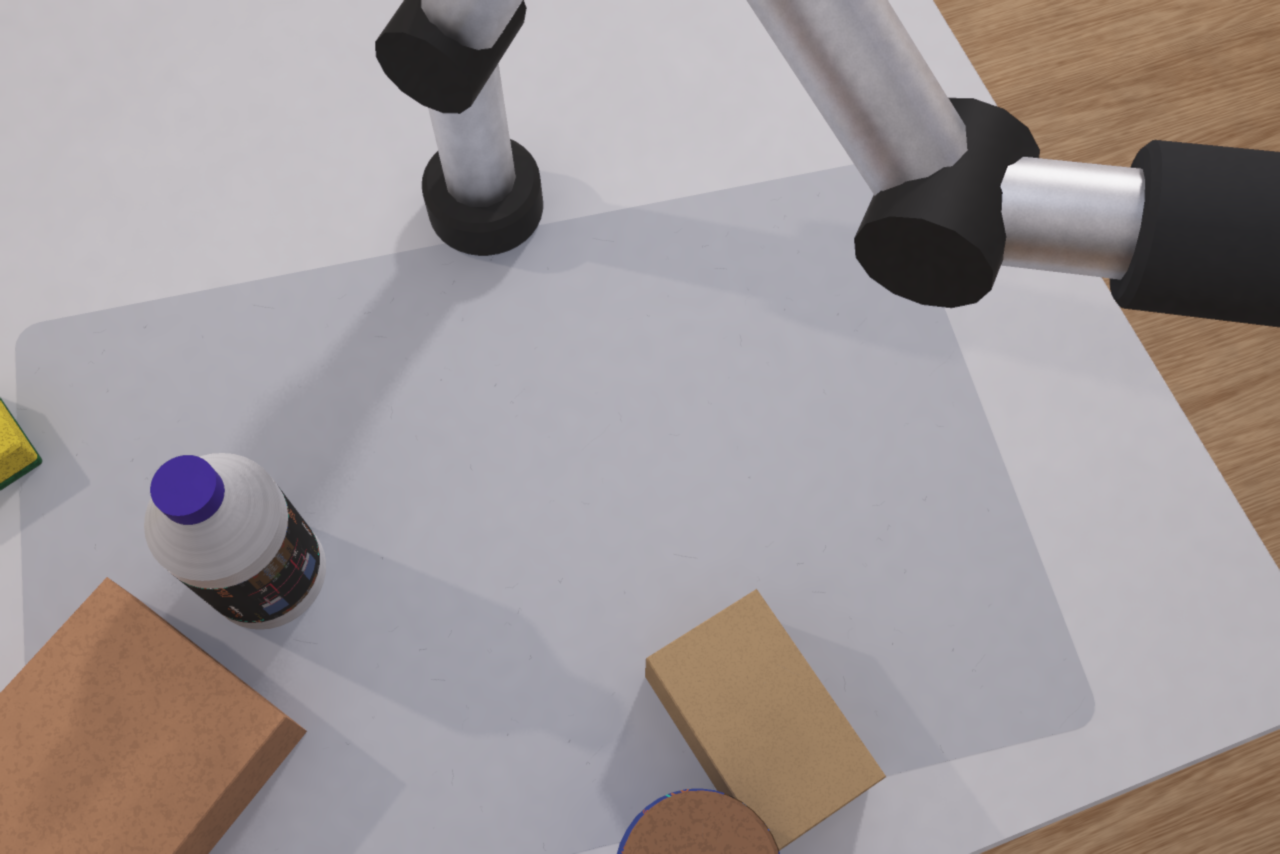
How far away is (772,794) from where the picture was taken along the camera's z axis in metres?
0.584

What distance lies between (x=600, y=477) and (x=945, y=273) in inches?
11.34

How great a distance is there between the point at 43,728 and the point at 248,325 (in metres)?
0.263

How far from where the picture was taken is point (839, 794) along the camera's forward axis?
0.585 metres

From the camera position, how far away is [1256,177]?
1.420ft

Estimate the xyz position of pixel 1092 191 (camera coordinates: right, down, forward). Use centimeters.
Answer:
(17.1, -8.9, 45.0)

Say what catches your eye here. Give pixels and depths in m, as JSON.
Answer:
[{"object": "box", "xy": [761, 719], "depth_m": 0.599}]

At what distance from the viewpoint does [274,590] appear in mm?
618

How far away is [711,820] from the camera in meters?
0.518

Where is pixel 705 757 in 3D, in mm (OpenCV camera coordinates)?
(33, 167, 603)

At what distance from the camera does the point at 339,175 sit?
78.4 centimetres

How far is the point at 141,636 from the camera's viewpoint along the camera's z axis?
61.6 centimetres

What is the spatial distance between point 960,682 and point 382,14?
588 mm

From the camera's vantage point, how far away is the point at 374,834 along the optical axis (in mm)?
620

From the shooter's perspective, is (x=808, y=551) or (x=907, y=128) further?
(x=808, y=551)

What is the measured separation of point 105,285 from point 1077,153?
4.226ft

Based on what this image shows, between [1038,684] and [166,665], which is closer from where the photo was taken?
[166,665]

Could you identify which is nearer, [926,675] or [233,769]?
[233,769]
